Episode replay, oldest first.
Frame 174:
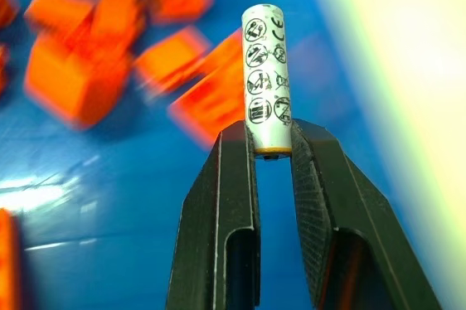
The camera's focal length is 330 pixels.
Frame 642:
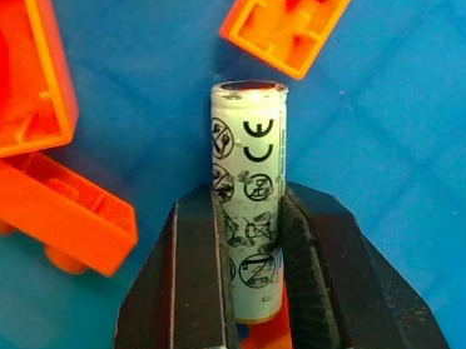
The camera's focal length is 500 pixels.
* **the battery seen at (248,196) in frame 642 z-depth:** 9.2 centimetres
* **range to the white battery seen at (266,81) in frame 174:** 10.0 centimetres
